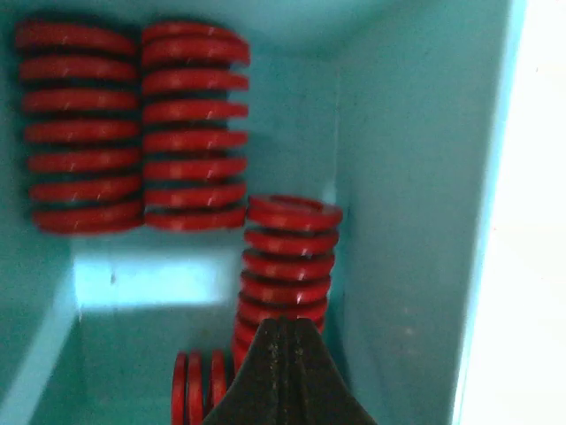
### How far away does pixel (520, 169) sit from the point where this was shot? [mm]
135

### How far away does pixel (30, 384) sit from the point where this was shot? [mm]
92

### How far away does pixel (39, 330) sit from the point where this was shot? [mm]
97

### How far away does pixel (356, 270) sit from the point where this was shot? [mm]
112

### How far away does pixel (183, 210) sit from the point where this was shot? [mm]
93

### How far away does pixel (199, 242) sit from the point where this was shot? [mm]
121

